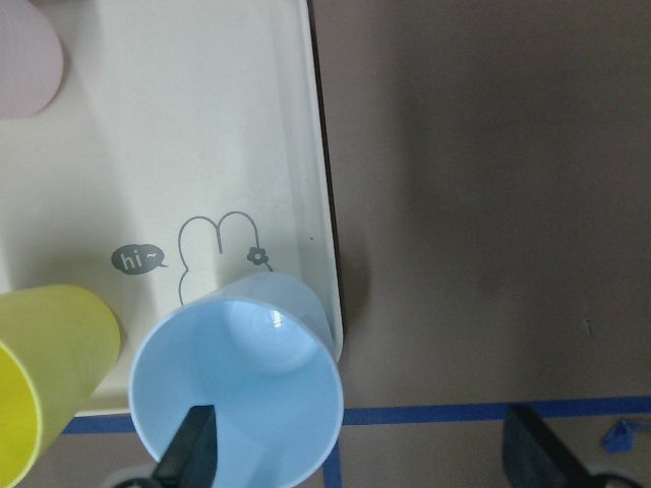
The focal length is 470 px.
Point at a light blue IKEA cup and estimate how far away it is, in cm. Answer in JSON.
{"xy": [247, 351], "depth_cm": 24.7}
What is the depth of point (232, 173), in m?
0.234
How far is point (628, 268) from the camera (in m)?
0.235
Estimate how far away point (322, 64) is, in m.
0.225
